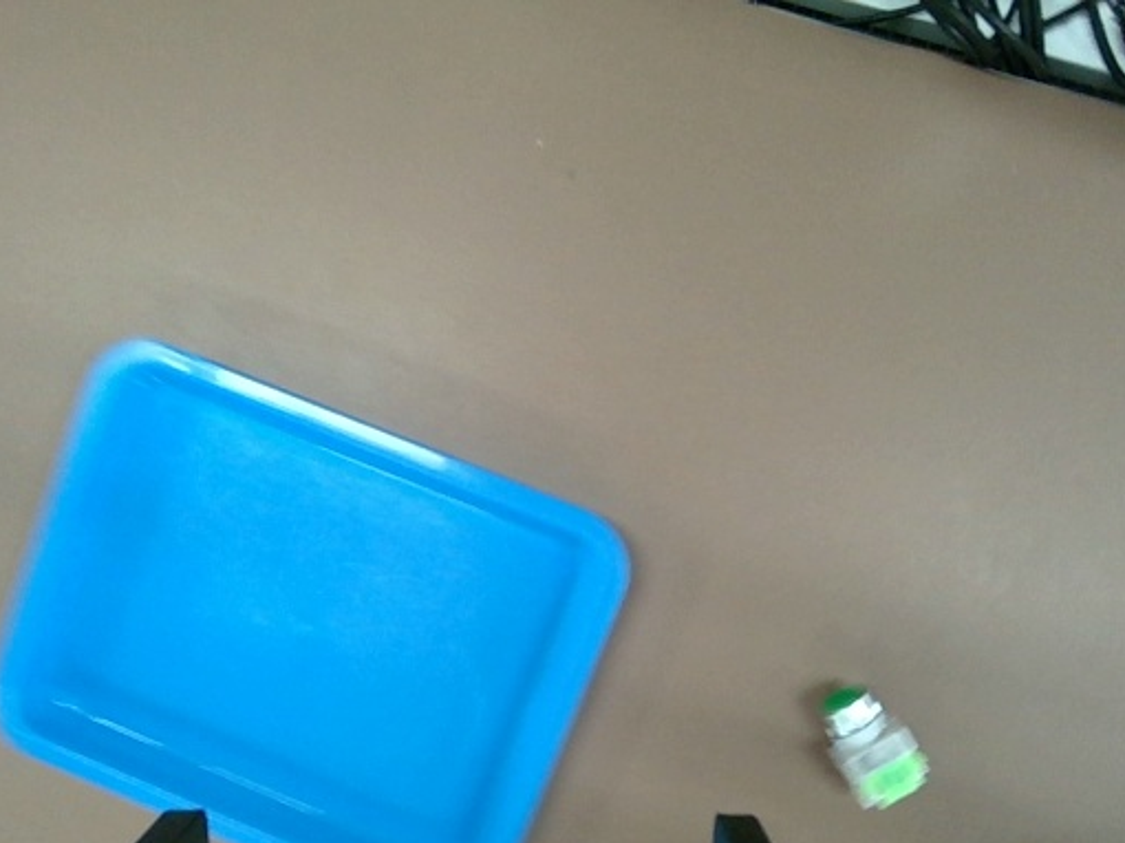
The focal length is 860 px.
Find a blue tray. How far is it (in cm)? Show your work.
Pixel: (294, 623)
Edges: (38, 527), (563, 741)
Size in pixels = √((563 − 38)² + (741 − 527)²) = 567 px
Actual size ≈ 33.7 cm
Depth = focal length × actual size / size in pixels = 860 × 33.7 / 567 = 51.1 cm
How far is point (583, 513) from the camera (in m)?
0.481
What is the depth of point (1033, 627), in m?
0.495
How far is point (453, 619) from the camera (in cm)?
52.1
